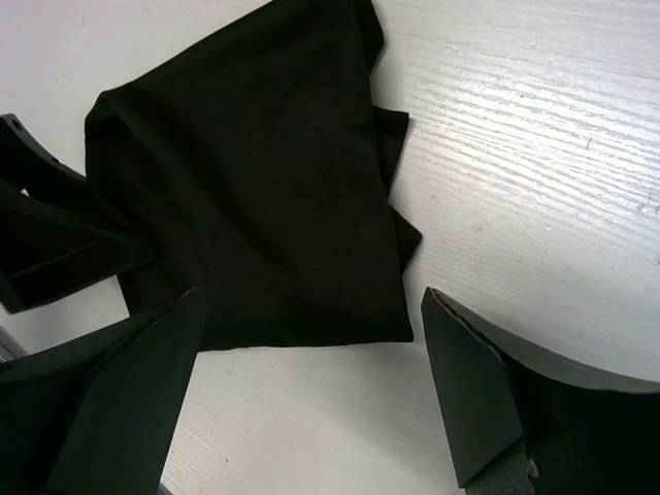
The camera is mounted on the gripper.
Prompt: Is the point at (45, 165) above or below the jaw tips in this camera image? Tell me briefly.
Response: The point at (45, 165) appears above the jaw tips in the camera image.

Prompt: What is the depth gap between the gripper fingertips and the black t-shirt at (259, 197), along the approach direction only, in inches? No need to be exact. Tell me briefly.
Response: To be level with the black t-shirt at (259, 197), the gripper must still advance 4 in.

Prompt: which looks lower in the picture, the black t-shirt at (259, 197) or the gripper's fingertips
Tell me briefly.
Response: The gripper's fingertips are lower in the picture.

